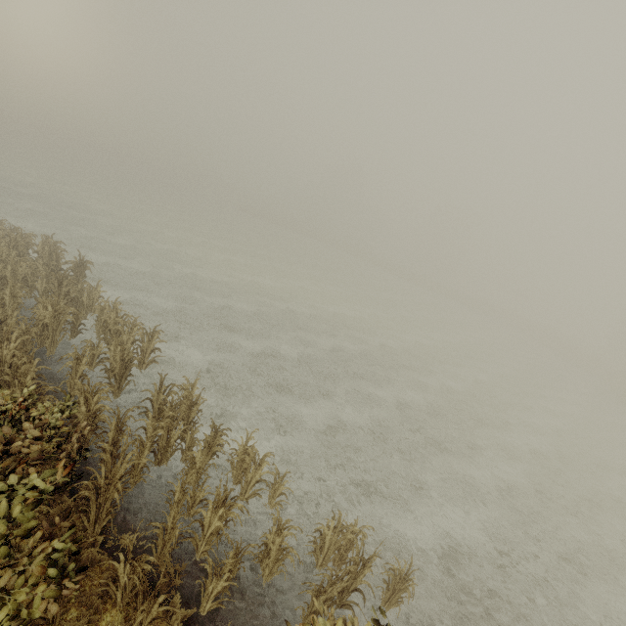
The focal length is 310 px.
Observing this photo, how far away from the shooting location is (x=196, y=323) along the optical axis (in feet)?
51.6

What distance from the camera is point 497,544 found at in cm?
973

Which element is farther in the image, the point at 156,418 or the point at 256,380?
the point at 256,380

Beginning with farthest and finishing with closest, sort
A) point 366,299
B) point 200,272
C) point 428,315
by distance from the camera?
point 428,315
point 366,299
point 200,272

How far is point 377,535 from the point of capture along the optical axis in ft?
28.0

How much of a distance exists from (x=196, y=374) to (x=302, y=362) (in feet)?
18.1

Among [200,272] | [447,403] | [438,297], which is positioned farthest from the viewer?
[438,297]

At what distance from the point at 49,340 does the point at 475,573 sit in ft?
46.8

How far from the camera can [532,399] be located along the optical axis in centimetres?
2342

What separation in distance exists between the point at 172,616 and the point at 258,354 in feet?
33.9

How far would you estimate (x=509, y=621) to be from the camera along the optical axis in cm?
767

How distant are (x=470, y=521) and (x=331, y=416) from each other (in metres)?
5.69

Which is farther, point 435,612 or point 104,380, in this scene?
point 104,380

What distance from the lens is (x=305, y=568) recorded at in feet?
23.3

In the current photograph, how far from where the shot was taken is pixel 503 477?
13016 mm

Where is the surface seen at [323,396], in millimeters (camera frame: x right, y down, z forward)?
(451, 3670, 13734)

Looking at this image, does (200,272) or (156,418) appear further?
(200,272)

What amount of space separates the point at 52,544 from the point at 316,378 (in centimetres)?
1173

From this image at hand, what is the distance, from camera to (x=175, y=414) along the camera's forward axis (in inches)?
314
